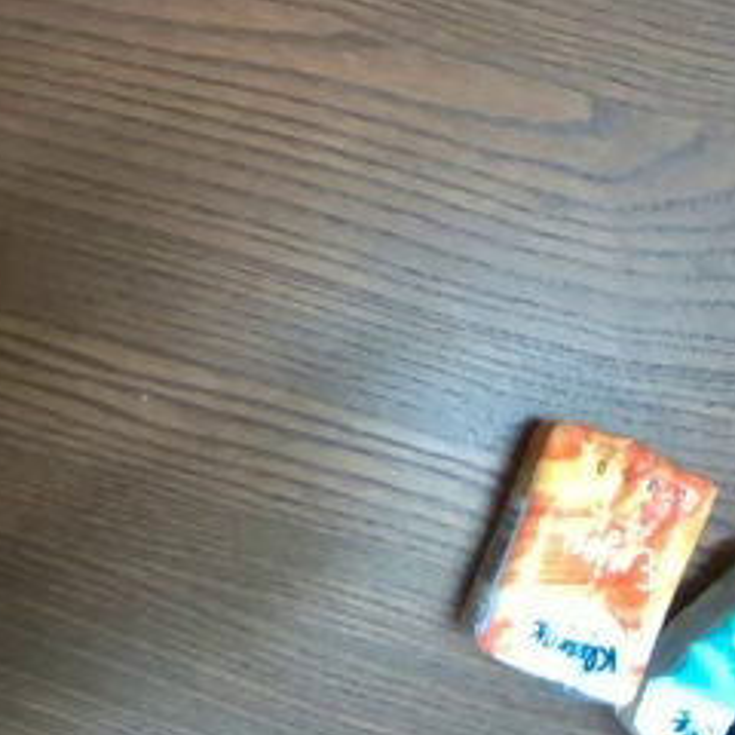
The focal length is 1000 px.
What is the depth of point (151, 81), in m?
0.33
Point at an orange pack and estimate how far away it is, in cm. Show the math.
Pixel: (601, 525)
Endpoints: (540, 675), (635, 442)
Size in the image = √((635 − 540)² + (675 − 442)²) = 252 px
True size ≈ 7.7 cm
Distance = focal length × true size / size in the image = 1000 × 7.7 / 252 = 30.6 cm
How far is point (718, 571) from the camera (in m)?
0.33
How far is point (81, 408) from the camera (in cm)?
33.5
